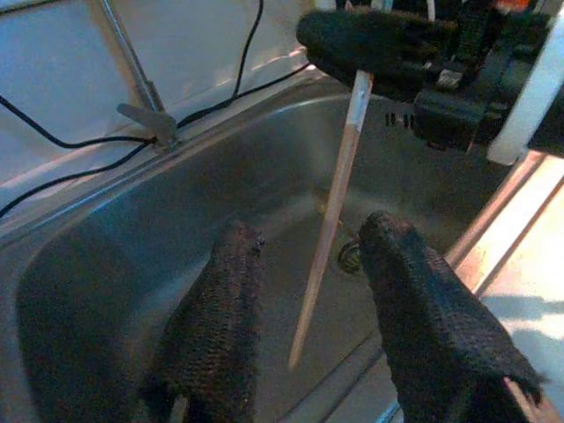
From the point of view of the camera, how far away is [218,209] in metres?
0.510

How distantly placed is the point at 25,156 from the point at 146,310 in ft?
0.784

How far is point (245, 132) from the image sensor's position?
50.6 centimetres

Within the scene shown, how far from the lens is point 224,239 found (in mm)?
89

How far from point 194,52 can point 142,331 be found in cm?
39.8

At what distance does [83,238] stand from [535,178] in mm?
432

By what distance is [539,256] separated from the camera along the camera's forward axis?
0.193 meters

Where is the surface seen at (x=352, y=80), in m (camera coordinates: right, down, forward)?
(0.030, -0.058, 0.159)

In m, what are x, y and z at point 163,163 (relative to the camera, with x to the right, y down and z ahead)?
(-0.158, -0.061, 0.457)

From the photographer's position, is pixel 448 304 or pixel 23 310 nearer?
pixel 448 304

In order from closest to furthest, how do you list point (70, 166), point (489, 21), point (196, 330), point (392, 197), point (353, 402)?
1. point (196, 330)
2. point (489, 21)
3. point (353, 402)
4. point (70, 166)
5. point (392, 197)

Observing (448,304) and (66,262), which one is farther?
(66,262)

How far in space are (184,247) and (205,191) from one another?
0.268 feet

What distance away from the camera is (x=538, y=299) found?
6.83 inches

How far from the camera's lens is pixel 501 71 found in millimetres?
124

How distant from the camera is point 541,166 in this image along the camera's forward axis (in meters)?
0.252

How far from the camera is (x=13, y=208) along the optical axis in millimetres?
430

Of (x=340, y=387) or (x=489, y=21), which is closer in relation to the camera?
(x=489, y=21)

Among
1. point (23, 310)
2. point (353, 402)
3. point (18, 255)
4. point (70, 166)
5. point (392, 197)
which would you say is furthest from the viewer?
point (392, 197)

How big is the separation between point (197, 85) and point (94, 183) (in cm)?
21.4

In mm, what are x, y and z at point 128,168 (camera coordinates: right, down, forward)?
(-209, -56, 468)

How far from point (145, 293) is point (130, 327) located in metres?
0.044

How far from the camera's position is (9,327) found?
10.85 inches
